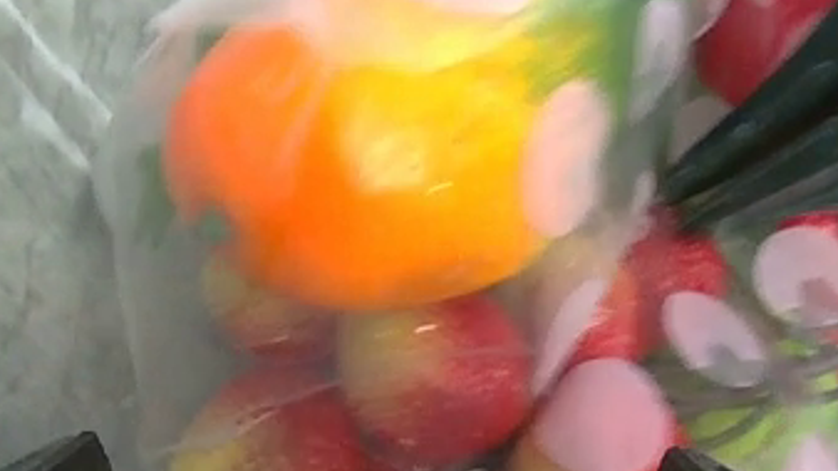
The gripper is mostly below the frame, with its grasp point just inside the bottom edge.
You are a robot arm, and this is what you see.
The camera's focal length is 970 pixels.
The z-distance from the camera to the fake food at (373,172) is 0.14m.
